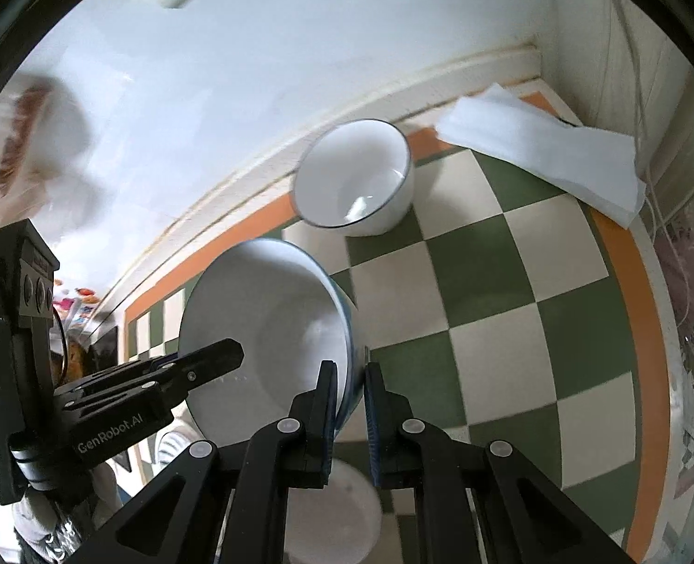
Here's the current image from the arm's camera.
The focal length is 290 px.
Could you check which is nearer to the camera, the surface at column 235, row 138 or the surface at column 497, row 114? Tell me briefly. the surface at column 497, row 114
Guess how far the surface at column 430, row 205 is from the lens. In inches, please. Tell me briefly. Looks like 10.1 inches.
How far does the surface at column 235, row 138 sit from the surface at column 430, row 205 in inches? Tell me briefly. approx 9.1 inches
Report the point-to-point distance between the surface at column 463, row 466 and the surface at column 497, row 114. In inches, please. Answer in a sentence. My estimate is 11.2 inches.
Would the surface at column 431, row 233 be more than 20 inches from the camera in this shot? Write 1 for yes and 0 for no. 0
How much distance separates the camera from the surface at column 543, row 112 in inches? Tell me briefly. Around 7.7 inches.
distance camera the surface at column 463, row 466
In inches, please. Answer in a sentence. Its depth is about 2.3 inches.
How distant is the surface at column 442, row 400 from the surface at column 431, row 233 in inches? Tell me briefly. Roughly 5.7 inches.
